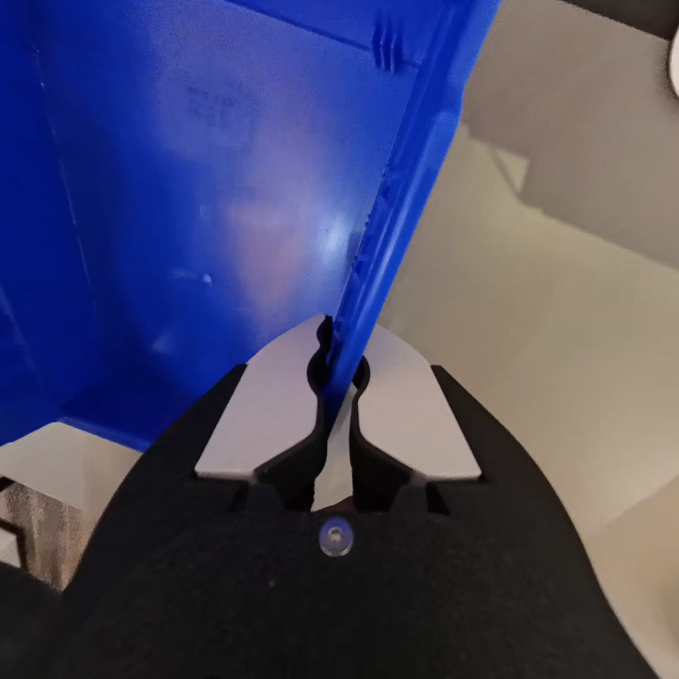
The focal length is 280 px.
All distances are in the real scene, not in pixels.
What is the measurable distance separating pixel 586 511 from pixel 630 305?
174mm

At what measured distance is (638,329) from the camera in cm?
18.1

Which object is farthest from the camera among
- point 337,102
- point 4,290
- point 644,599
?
point 644,599

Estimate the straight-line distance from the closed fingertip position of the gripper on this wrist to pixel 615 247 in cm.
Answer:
17.1

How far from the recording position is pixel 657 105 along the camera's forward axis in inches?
5.66

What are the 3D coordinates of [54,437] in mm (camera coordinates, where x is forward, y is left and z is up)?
(325, 325, -112)

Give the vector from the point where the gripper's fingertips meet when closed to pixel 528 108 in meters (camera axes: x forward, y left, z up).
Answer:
(0.010, -0.103, 0.114)

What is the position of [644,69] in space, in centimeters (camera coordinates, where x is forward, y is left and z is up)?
(14.0, -15.0, 13.3)

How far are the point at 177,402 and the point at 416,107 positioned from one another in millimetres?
248

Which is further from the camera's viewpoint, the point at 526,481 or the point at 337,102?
the point at 337,102

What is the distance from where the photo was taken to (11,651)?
1.247ft

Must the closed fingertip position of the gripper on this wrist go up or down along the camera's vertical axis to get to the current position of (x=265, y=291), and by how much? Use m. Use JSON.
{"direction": "up", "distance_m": 0.021}

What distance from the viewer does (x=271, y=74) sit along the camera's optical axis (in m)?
0.134

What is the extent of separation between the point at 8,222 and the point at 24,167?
0.030 meters

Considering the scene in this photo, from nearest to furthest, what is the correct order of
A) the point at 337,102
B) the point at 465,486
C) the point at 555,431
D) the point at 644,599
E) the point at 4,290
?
1. the point at 465,486
2. the point at 337,102
3. the point at 4,290
4. the point at 555,431
5. the point at 644,599

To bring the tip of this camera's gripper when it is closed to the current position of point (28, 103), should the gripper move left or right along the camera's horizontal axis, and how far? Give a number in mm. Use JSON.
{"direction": "left", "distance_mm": 156}

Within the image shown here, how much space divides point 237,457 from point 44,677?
3.7 cm

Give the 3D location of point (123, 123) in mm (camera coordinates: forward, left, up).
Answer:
(154, 117, 116)

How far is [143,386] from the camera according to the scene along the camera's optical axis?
24.1 centimetres

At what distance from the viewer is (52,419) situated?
21.5cm

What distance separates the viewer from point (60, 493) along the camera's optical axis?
0.365m

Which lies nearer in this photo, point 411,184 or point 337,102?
point 411,184

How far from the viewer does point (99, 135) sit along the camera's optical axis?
158mm

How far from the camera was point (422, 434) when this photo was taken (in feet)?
0.236

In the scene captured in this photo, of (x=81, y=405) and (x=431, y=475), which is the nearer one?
(x=431, y=475)

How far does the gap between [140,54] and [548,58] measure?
0.203 m
